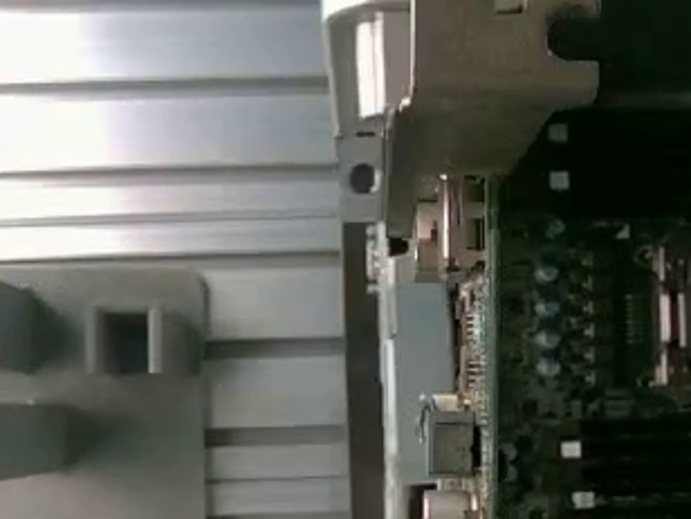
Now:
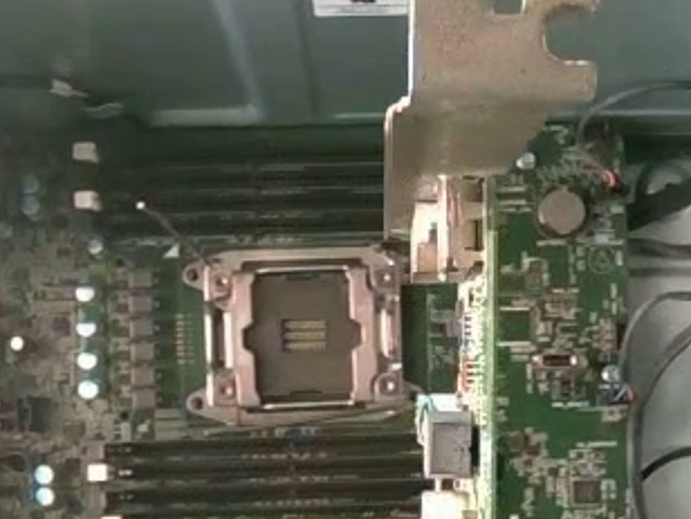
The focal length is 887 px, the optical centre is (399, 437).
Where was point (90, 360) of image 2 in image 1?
[552, 339]
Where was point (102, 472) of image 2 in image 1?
[575, 448]
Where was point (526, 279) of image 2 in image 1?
out of view
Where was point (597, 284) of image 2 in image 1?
out of view
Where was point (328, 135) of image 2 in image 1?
out of view
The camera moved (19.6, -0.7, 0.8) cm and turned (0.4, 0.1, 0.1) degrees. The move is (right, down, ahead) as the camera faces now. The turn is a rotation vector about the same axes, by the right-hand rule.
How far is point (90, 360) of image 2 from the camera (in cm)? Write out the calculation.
Match in image 1: (552, 339)
Lens distortion: small
With the camera's turn undone = (552, 339) rotated by (-0.4, -0.1, -0.1) degrees = (550, 345)
Parallax in x = 550 − 90 = 460 px
Pixels from centre = 550 − 399 = 151 px
Depth = (focal length × move right − pixels from centre × move ahead) / parallax = (887 × 19.6 − 151 × 0.8) / 460 = (17385.2 − 120.8) / 460 = 17264.4 / 460 = 37.5 cm
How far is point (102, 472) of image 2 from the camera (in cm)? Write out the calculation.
Match in image 1: (575, 448)
Lens distortion: small
With the camera's turn undone = (575, 448) rotated by (-0.4, -0.1, -0.1) degrees = (573, 454)
Parallax in x = 573 − 102 = 471 px
Pixels from centre = 573 − 399 = 174 px
Depth = (focal length × move right − pixels from centre × move ahead) / parallax = (887 × 19.6 − 174 × 0.8) / 471 = (17385.2 − 139.2) / 471 = 17246 / 471 = 36.6 cm
